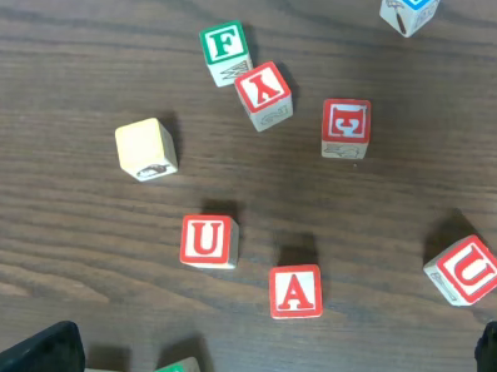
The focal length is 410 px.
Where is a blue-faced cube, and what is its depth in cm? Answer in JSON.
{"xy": [411, 0], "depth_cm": 27.8}
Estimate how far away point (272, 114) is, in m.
0.282
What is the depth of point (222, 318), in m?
0.269
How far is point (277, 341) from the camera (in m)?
0.262
